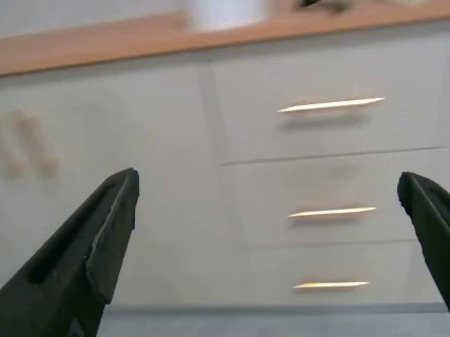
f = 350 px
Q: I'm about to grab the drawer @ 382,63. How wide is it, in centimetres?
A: Around 21.2 centimetres across.
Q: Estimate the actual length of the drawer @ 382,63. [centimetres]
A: I'd say 37.7 centimetres.
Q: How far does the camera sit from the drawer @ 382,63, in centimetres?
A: Depth: 55.7 centimetres.
